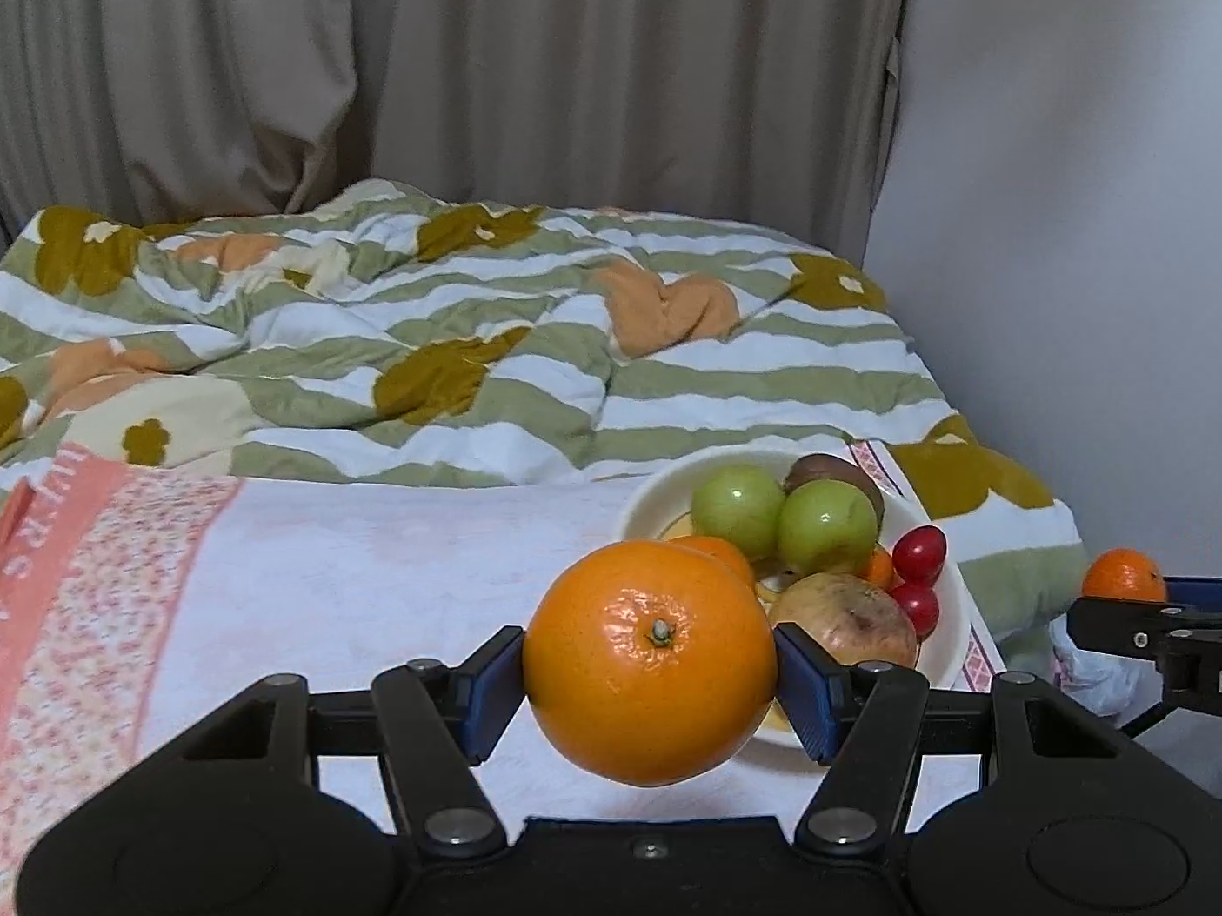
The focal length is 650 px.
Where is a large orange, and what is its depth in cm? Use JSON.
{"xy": [646, 648], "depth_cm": 12.6}
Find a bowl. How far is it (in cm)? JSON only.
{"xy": [660, 503], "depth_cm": 37.0}
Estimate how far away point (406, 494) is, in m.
0.403
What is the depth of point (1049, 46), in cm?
66.4
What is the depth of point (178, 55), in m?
0.785
